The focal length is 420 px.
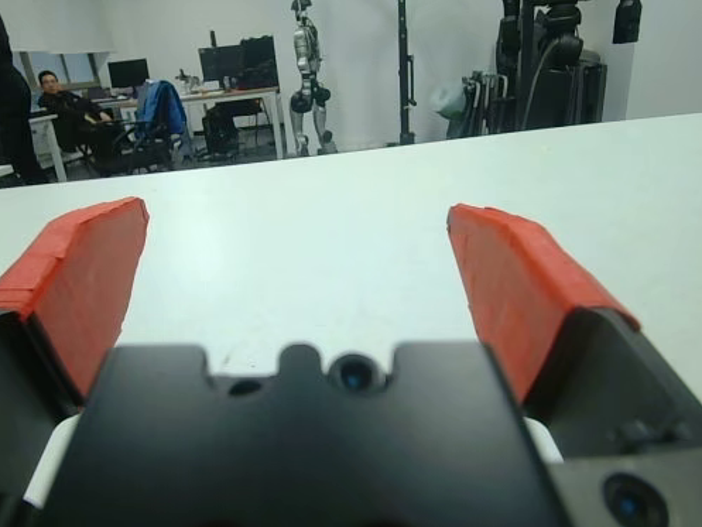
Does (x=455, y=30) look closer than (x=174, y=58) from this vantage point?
Yes

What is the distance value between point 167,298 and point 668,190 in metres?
0.44

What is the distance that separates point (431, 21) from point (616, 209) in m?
2.49

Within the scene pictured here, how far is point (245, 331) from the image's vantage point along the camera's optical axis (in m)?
0.26

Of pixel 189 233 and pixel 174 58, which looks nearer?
pixel 189 233

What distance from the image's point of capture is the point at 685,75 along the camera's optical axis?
210.8cm

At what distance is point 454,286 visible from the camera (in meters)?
0.29

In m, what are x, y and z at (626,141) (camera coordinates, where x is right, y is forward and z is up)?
(0.331, 0.550, 0.147)

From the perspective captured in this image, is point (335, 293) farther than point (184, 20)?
No

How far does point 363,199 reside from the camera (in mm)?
459

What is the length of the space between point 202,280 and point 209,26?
4.71 metres

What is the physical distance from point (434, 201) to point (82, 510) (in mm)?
421

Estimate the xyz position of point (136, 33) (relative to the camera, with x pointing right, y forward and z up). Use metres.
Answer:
(-2.292, 4.248, 2.473)

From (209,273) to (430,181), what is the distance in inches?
10.99

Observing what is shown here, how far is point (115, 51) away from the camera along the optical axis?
4.25m

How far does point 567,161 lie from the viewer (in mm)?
509

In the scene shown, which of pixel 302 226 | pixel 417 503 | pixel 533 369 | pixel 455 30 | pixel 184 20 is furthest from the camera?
pixel 184 20

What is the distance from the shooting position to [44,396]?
7.8 cm

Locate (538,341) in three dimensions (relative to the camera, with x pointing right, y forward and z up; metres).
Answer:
(0.036, 0.088, -0.015)

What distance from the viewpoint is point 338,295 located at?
0.29 m

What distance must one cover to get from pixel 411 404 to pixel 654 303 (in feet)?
0.84

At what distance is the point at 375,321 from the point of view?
0.26m

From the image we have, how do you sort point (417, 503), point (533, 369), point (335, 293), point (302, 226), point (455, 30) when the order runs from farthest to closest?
point (455, 30) → point (302, 226) → point (335, 293) → point (533, 369) → point (417, 503)
